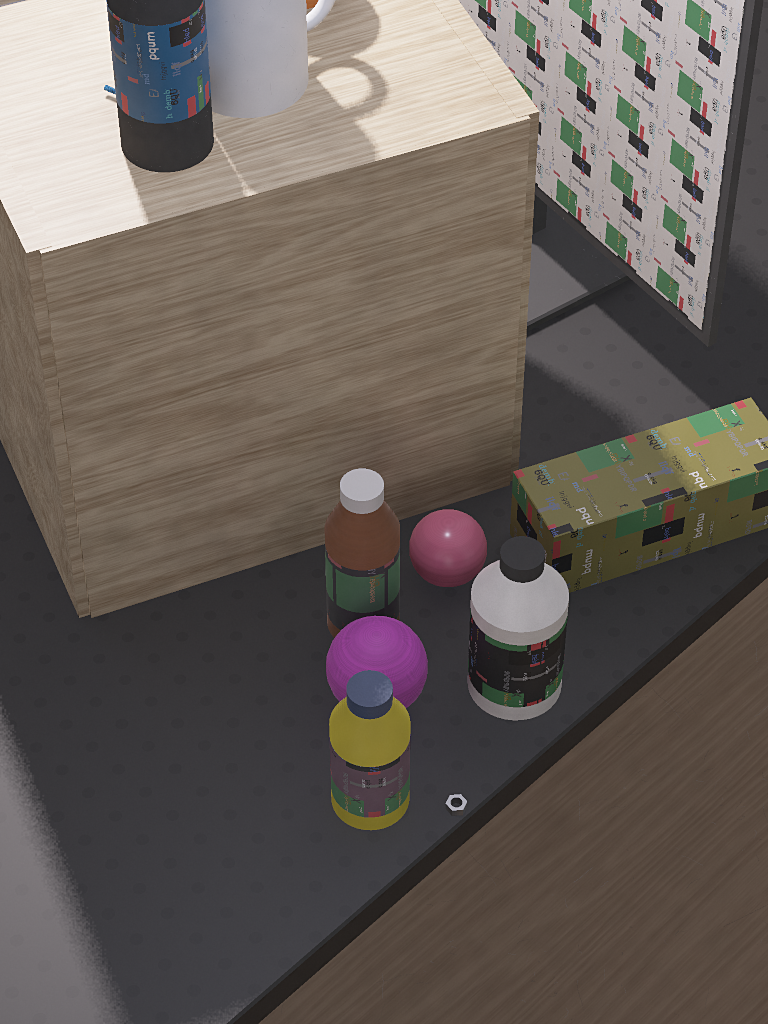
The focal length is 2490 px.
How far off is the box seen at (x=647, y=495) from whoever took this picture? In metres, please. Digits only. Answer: 1.78
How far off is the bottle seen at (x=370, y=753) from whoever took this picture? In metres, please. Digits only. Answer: 1.61
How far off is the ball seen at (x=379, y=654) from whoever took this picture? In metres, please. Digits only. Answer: 1.69
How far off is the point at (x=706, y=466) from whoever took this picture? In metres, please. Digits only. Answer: 1.80
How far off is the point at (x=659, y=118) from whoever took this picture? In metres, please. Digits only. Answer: 1.79
